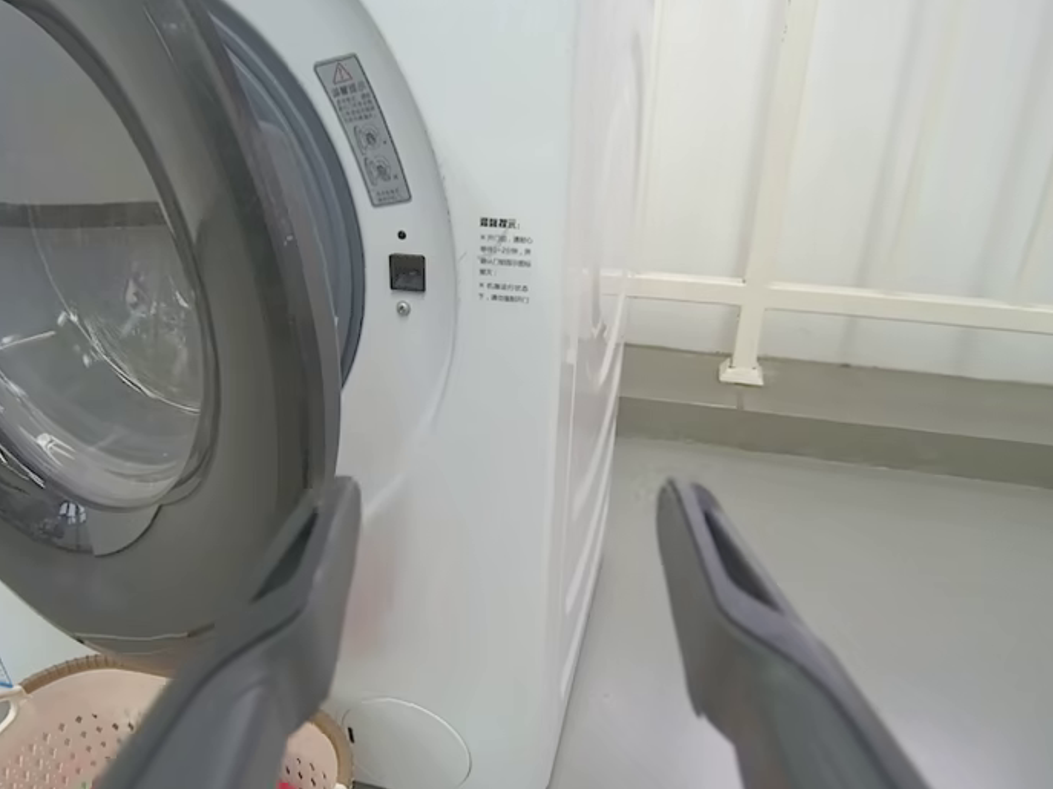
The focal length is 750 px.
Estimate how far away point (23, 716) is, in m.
0.555
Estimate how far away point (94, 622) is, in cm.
48.1
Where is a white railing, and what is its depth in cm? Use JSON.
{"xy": [747, 291], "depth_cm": 114.5}
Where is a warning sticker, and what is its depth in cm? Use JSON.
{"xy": [344, 81], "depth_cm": 40.1}
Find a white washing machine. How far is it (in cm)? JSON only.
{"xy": [209, 74], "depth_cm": 27.2}
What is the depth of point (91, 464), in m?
0.519
